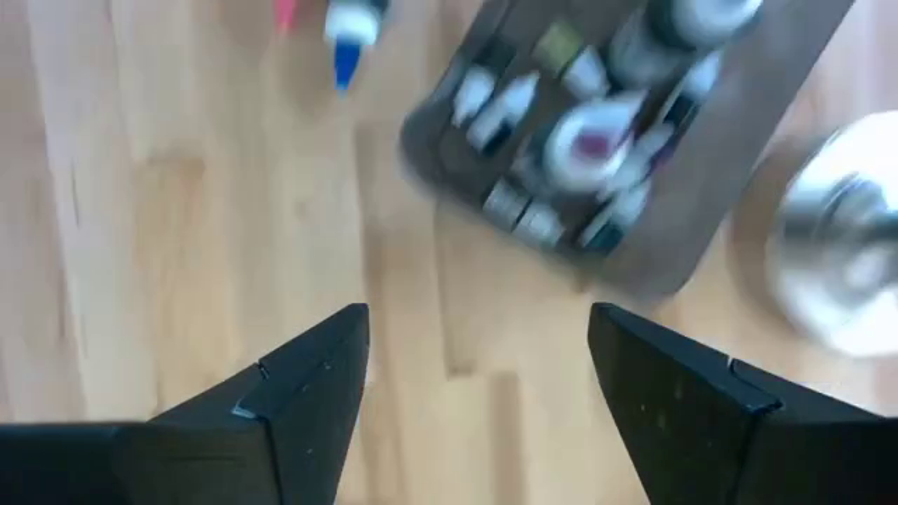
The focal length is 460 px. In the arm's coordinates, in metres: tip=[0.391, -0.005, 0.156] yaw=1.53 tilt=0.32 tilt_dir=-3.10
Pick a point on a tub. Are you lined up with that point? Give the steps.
Tub: at (616, 126)
Spot straight below the gripper: (473, 271)
Error right in the image ≈ 0.078 m
Error up in the image ≈ 0.081 m
Image right, in the arm's axes = (cos(yaw), sin(yaw)) = (cos(1.53), sin(1.53)) = (0.041, 0.999)
Image up, in the arm's axes = (-sin(yaw), cos(yaw)) = (-0.999, 0.041)
Move = error right × image right + error up × image up = 0.078 × (0.041, 0.999) + 0.081 × (-0.999, 0.041) = (-0.078, 0.081) m
Goal = tip + move = (0.391, -0.005) + (-0.078, 0.081) = (0.313, 0.076) m
Length of the move = √((-0.078)² + 0.081²) = 0.112 m
Lined up (within 0.02 m)? 0.112 ≥ 0.02, so no
